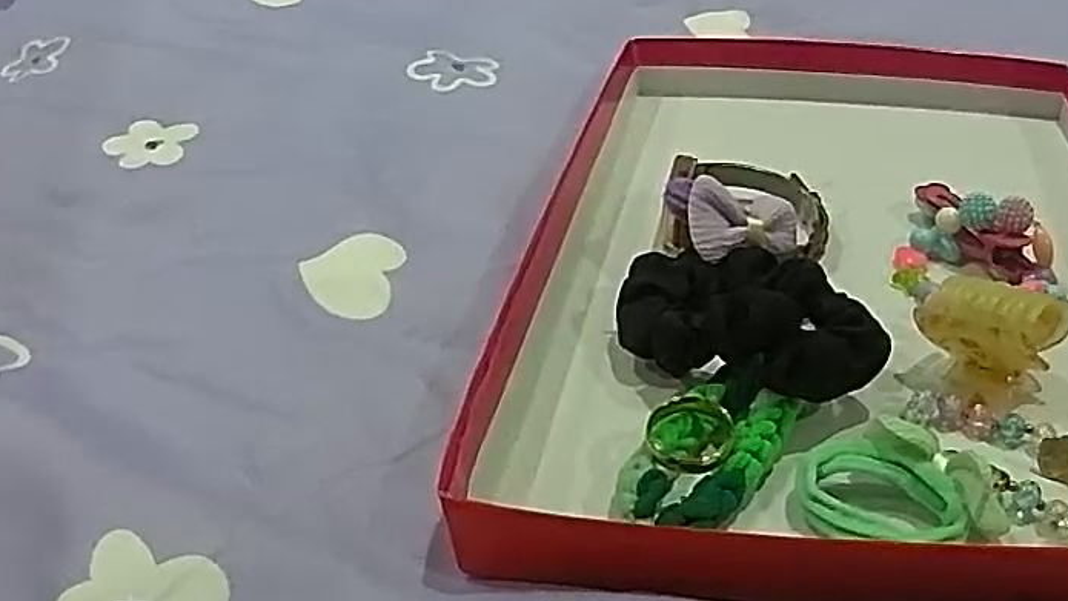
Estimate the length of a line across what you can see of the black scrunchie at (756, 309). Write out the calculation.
Actual size ~ 8.3 cm
Edge pixels: (620, 291), (890, 345)
Size in pixels = sqrt((890 - 620)**2 + (345 - 291)**2) = 275 px
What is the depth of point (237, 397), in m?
0.268
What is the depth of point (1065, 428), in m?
0.251
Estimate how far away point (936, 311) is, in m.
0.261
